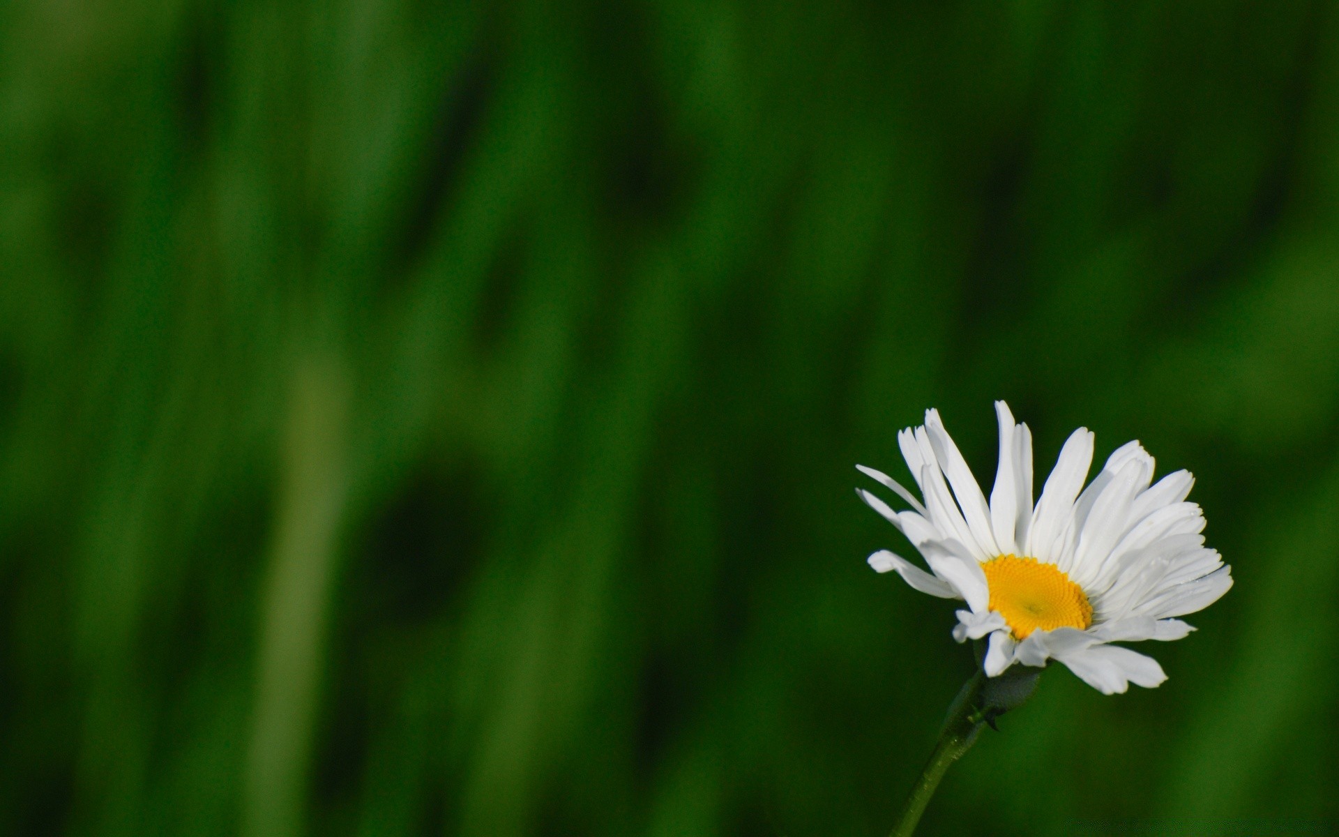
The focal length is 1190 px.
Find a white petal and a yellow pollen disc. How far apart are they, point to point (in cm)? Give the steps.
White petal: at (1004, 485), depth ≈ 14.6 cm
Yellow pollen disc: at (1035, 596), depth ≈ 13.6 cm
Difference in the image plane ≈ 1.2 cm
Depth difference = 14.6 - 13.6 = 1.0 cm
Total distance = √(difference in the image plane² + depth difference²) = √(1.2² + 1.0²) = 1.6 cm
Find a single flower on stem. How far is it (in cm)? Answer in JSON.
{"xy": [1045, 567], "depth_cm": 14.5}
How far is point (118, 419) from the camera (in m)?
0.201
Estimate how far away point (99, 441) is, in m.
0.204
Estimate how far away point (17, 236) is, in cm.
20.0
